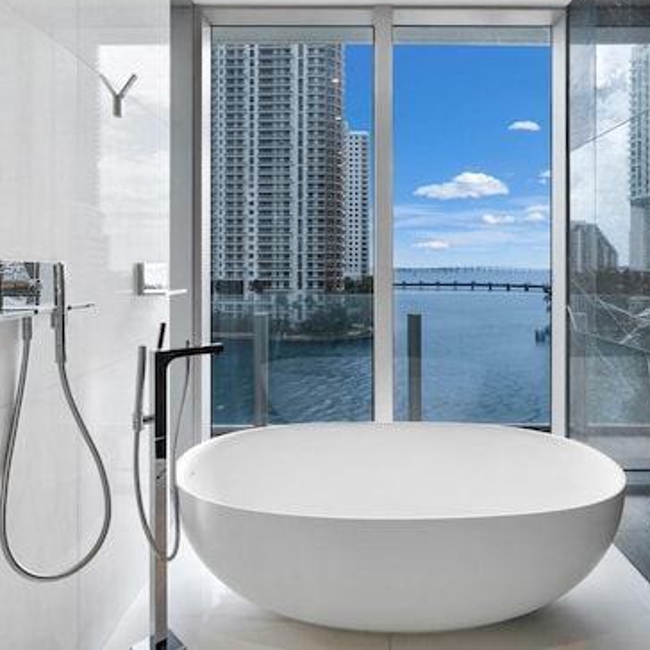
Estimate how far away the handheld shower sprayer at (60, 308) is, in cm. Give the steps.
Endpoints: (60, 262), (59, 365)
Actual span ≈ 25.3 cm
Span in pixels = √((60 − 59)² + (365 − 262)²) = 103 px
Focal length ≈ 690 px
Depth = focal length × actual span / span in pixels = 690 × 25.3 / 103 = 169.5 cm
